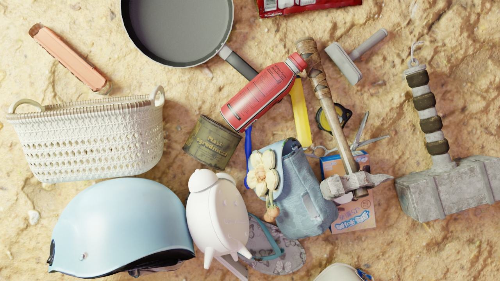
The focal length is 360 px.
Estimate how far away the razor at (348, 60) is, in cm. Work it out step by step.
Edges: (338, 68), (386, 30)
Real span across the view ≈ 11.7 cm
Span in pixels = √((386 − 338)² + (68 − 30)²) = 61 px
Depth = focal length × real span / span in pixels = 360 × 11.7 / 61 = 69.0 cm
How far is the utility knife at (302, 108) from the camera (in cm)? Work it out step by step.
Edges: (295, 79), (307, 147)
Real span across the view ≈ 13.5 cm
Span in pixels = √((307 − 295)² + (147 − 79)²) = 69 px
Depth = focal length × real span / span in pixels = 360 × 13.5 / 69 = 70.4 cm
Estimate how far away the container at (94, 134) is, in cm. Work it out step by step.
Edges: (5, 117), (164, 102)
Real span across the view ≈ 28.2 cm
Span in pixels = √((164 − 5)² + (117 − 102)²) = 160 px
Depth = focal length × real span / span in pixels = 360 × 28.2 / 160 = 63.5 cm
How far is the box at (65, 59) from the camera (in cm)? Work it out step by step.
Edges: (31, 26), (109, 92)
Real span across the view ≈ 19.6 cm
Span in pixels = √((109 − 31)² + (92 − 26)²) = 102 px
Depth = focal length × real span / span in pixels = 360 × 19.6 / 102 = 69.2 cm
